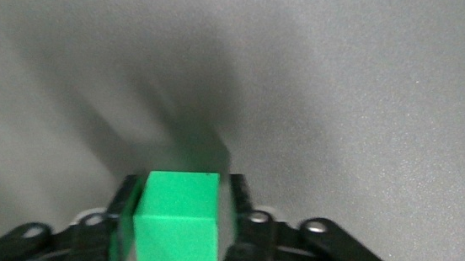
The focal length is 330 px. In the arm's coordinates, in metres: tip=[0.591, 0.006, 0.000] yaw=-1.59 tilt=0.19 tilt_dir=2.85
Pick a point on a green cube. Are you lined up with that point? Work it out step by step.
Green cube: at (174, 218)
Going straight down, the gripper lands at: (186, 206)
Gap right in the image ≈ 0.000 m
Gap up in the image ≈ 0.018 m (measured parallel to the ground, though from here the point appears below the landing spot)
Image right, in the arm's axes = (cos(yaw), sin(yaw)) = (cos(-1.59), sin(-1.59)) = (-0.019, -1.000)
Image up, in the arm's axes = (-sin(yaw), cos(yaw)) = (1.000, -0.019)
Move = gap right * image right + gap up * image up = 0.000 * (-0.019, -1.000) + 0.018 * (1.000, -0.019) = (0.018, 0.000) m
Target = tip + move = (0.591, 0.006) + (0.018, 0.000) = (0.609, 0.006) m
Length of the move = sqrt(0.018^2 + 0.000^2) = 0.018 m
Lined up (within 0.02 m)? 0.018 < 0.02, so yes
